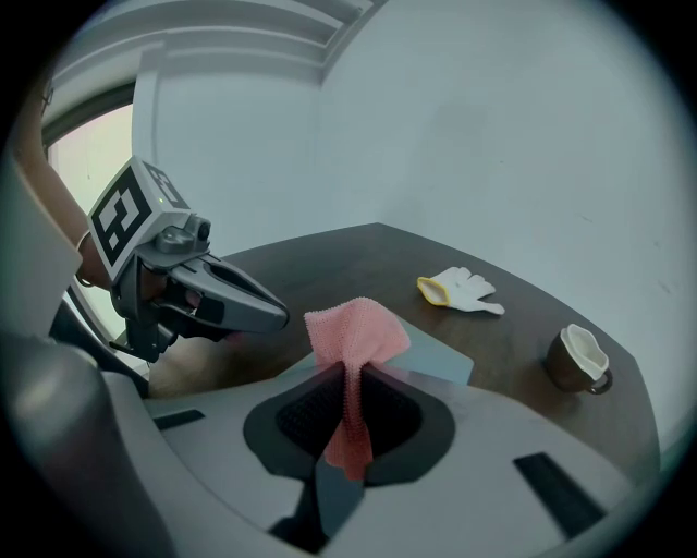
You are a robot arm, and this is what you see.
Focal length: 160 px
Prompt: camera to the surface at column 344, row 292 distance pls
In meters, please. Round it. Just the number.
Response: 0.30

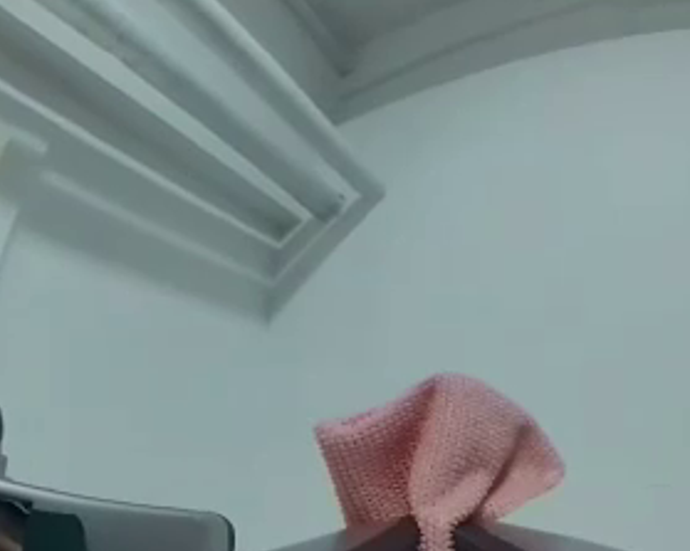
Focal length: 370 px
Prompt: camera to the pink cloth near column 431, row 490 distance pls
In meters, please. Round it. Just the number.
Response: 0.09

